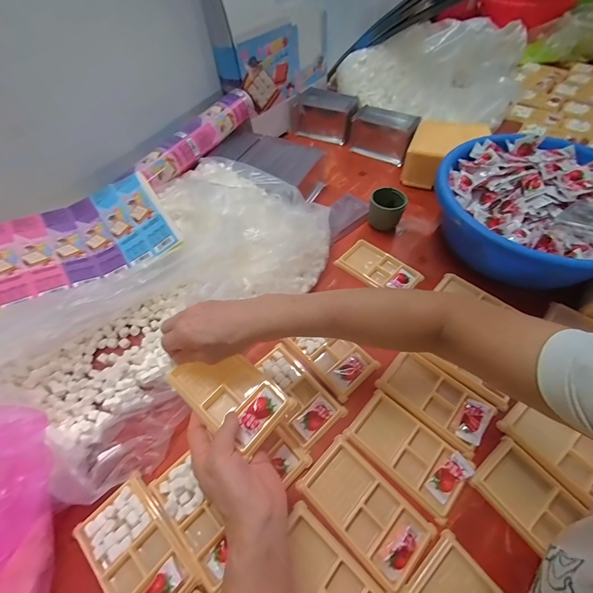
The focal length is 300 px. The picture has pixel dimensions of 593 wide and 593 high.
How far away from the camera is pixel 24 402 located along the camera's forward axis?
375 millimetres

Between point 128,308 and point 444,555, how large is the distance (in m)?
0.513

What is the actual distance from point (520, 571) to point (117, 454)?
467 millimetres

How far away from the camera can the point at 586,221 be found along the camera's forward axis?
18.94 inches

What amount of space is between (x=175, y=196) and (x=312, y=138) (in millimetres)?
437

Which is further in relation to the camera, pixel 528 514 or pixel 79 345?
pixel 79 345

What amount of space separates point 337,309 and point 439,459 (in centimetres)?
23.0

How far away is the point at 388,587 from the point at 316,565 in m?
0.073

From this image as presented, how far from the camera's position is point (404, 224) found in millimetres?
610

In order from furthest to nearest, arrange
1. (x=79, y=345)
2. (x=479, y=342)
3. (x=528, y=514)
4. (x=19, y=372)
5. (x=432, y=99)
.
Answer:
(x=432, y=99) > (x=79, y=345) > (x=19, y=372) > (x=528, y=514) > (x=479, y=342)

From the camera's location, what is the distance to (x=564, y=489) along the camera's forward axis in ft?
1.122

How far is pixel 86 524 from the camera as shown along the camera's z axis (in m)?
0.337

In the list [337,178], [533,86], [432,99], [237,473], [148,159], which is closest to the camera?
[237,473]

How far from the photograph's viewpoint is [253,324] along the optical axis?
308 millimetres

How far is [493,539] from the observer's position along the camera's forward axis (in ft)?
1.099

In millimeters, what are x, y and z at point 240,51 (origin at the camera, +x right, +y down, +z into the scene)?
(-112, -491, 607)

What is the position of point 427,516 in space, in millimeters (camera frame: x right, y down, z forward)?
(147, 247, 339)

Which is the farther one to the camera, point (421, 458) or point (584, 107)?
point (584, 107)

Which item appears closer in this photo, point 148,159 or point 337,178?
point 148,159

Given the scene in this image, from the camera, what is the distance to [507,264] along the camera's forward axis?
0.443 meters

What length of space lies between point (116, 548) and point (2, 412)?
0.187 metres

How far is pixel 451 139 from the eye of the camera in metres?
0.650

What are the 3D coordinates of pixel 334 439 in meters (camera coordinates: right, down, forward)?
(0.049, 0.183, 0.386)
